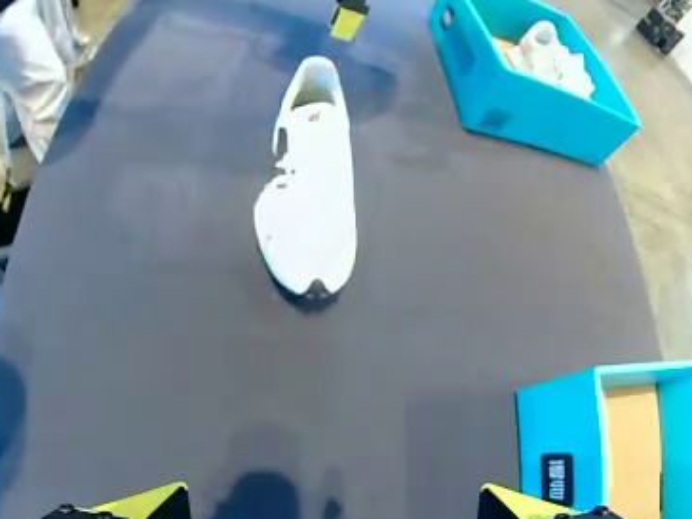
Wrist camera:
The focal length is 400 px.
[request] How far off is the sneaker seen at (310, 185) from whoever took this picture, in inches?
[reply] 15.8 inches
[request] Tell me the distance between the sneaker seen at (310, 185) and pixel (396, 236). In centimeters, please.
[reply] 14.0 centimeters
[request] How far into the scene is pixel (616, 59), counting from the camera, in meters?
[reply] 2.845 meters
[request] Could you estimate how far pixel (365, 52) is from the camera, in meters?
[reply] 0.659 meters
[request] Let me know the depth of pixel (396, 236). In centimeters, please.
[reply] 49.1 centimeters
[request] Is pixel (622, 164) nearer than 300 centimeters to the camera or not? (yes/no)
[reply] Yes
